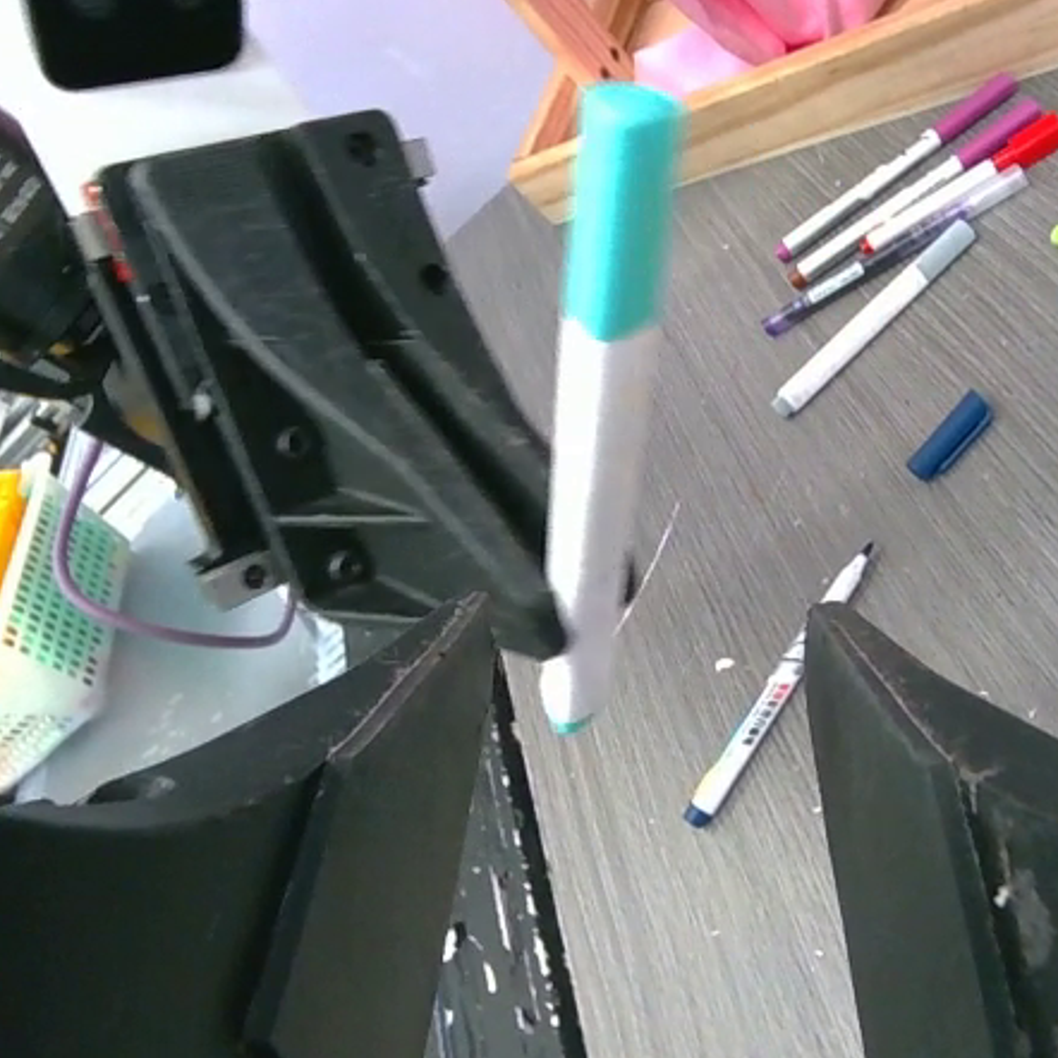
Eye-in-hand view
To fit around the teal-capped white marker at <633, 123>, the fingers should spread 1.4cm.
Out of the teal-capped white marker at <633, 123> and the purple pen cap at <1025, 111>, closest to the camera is the teal-capped white marker.
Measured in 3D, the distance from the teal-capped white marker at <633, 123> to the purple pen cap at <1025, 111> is 40.5cm.
